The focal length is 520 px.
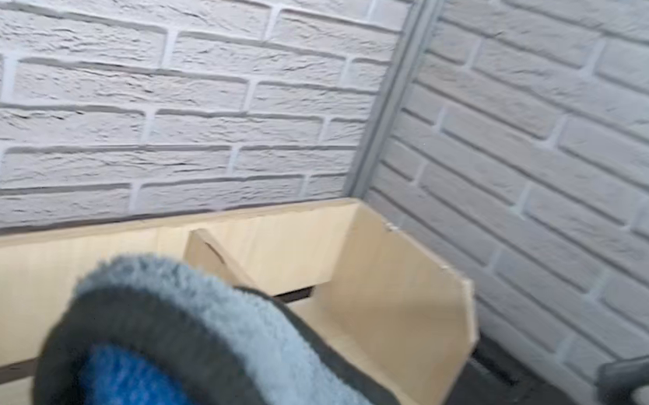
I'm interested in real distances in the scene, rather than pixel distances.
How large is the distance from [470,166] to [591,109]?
17.6cm

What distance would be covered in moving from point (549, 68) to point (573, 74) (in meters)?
0.031

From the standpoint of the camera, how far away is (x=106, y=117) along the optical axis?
1.813 ft

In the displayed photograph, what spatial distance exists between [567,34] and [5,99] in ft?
2.276

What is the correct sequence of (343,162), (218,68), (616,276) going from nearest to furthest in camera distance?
(218,68) < (616,276) < (343,162)

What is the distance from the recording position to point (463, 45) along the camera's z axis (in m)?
0.835

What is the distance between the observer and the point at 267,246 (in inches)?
17.46

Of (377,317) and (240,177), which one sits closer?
(377,317)

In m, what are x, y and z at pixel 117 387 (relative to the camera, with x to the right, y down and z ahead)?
(-0.027, 0.022, 0.066)

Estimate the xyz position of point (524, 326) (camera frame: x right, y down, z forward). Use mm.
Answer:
(266, 155, 816)

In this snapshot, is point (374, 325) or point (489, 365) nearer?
point (374, 325)

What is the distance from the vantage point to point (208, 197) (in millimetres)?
720

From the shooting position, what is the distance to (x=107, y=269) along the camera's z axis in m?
0.072

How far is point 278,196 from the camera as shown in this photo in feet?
2.706

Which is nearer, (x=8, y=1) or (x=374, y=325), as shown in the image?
(x=8, y=1)

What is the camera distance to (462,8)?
0.828 metres

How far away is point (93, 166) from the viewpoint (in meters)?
0.574

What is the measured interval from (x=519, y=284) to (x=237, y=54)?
0.499 m

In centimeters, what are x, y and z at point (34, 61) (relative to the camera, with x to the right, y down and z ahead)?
(-29.1, -13.1, 47.1)

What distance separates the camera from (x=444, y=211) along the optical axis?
2.903 feet

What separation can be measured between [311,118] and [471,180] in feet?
0.844

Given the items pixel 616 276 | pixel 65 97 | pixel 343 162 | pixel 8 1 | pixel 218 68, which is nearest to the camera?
pixel 8 1

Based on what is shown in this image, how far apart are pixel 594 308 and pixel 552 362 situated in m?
0.093
